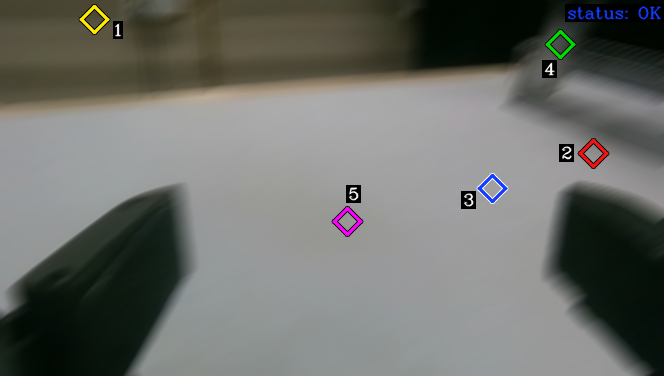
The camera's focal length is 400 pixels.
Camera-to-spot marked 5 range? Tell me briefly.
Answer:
About 260 mm.
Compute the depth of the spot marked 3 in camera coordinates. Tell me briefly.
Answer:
310 mm or so.
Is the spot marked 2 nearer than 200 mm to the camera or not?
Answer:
no
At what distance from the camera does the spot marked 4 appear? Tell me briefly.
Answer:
462 mm.
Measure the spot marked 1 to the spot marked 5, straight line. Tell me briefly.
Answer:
It comes to 1325 mm.
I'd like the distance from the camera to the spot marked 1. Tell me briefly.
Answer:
It's about 1209 mm away.
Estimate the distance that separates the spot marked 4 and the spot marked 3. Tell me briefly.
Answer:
Somewhere around 267 mm.
